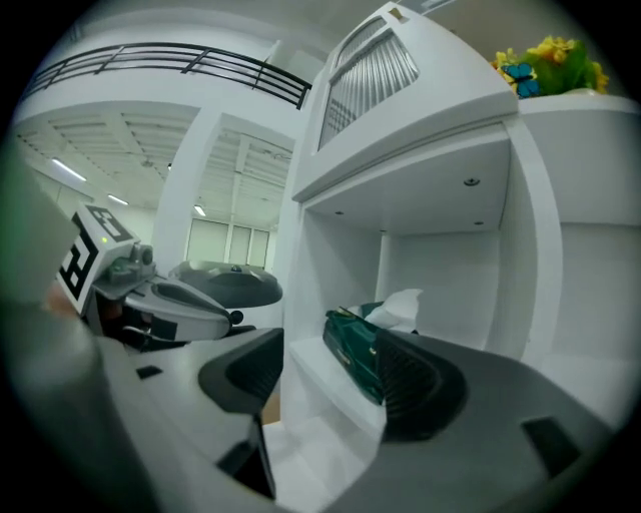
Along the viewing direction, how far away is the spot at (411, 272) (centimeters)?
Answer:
30.9 cm.
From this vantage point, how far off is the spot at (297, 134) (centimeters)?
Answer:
132.4 cm.
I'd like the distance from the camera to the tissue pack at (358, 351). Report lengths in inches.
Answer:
6.3 in.
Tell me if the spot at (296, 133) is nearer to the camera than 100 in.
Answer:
Yes.
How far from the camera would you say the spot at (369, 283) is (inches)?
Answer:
13.7 in.
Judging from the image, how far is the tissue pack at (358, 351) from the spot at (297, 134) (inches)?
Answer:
72.0 in.
